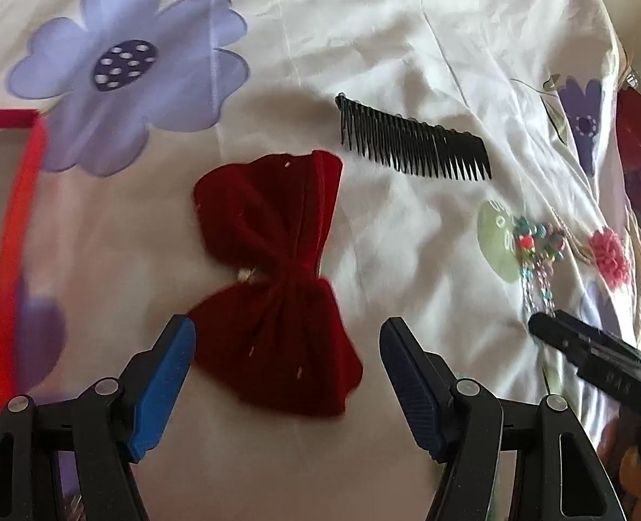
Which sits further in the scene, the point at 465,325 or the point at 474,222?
the point at 474,222

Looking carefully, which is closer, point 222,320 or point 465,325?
point 222,320

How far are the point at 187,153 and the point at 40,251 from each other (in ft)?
0.312

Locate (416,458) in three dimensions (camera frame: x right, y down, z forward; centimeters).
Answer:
(5.2, 10.4, 14.7)

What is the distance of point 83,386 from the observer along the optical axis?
0.107m

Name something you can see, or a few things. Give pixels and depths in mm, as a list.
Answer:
- dark red velvet bow clip [276, 280]: 144 mm
- black hair comb [416, 145]: 218 mm

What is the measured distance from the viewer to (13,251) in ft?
0.324

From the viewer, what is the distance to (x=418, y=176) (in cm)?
21.5

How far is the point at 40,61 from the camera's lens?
0.121m

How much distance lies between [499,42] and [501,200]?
1.050ft

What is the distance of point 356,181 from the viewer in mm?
194

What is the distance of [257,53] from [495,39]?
394 millimetres

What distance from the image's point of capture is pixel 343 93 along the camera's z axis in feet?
0.630

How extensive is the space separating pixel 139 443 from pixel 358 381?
107 millimetres

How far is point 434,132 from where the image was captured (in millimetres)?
227

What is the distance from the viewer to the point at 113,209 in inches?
5.61

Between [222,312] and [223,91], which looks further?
[223,91]

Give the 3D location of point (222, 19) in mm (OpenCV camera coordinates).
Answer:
(-64, -165, 177)
